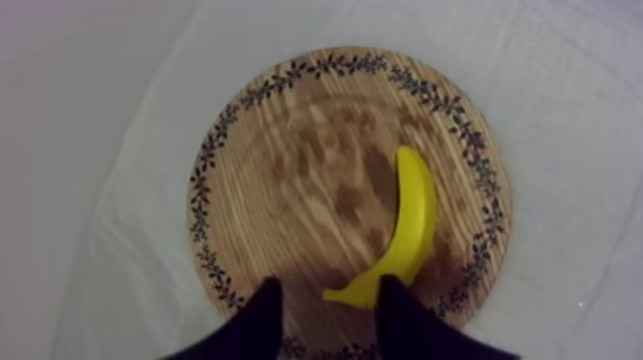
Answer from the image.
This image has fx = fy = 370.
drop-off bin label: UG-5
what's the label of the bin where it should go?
UG-5
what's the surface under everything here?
a pale, whitish surface
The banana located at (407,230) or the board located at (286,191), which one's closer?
the banana
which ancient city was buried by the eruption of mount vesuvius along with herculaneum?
pompeii
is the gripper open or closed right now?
it's open, with a gap between the two fingers.
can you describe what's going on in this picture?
a yellow banana is lying on a round wooden board with a dark leafy pattern around its rim. the board sits on a pale surface, and two dark gripper fingers reach in from the bottom of the view.
